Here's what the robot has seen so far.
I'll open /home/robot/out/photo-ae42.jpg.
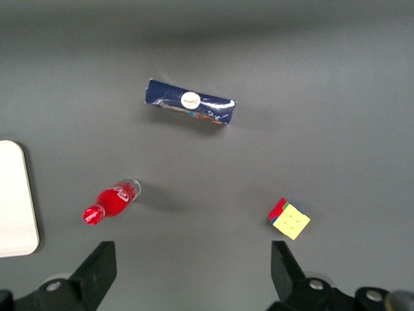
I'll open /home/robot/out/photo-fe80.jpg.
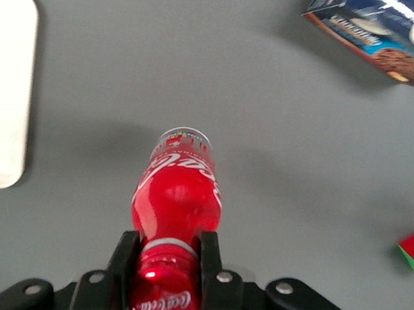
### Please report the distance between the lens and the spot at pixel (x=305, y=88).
44.2 cm.

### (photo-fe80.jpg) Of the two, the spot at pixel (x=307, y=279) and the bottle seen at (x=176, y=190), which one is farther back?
The spot at pixel (x=307, y=279).

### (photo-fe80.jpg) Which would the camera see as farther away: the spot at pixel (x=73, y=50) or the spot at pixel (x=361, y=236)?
The spot at pixel (x=361, y=236).

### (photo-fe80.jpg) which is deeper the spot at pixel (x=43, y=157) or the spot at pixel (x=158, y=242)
The spot at pixel (x=43, y=157).

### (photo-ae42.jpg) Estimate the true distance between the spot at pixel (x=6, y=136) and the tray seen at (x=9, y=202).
15.5 cm.

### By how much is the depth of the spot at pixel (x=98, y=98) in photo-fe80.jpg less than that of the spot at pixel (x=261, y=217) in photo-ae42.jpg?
16.5 cm.

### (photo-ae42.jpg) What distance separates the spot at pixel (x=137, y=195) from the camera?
58.3 cm.

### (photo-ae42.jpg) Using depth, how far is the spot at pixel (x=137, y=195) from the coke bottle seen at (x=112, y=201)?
11.0 cm.

